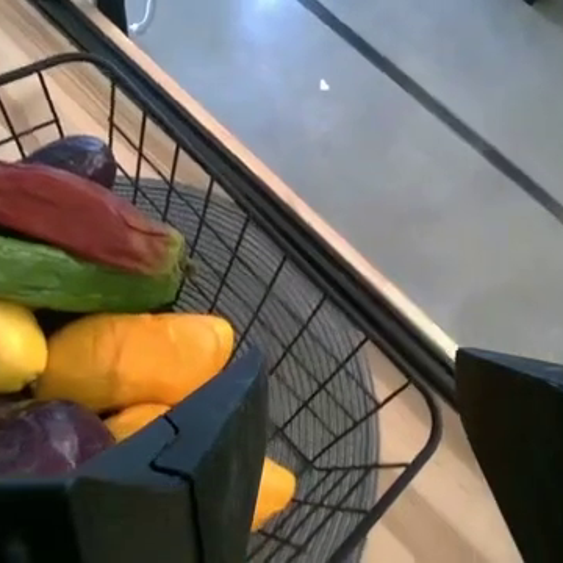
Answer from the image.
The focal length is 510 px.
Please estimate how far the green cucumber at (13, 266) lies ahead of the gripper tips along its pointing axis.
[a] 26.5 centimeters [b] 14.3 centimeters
b

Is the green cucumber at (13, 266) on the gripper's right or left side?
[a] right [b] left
b

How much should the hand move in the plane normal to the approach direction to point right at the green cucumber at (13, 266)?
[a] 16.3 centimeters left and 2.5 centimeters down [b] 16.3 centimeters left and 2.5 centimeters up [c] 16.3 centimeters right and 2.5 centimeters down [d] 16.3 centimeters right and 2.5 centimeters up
a

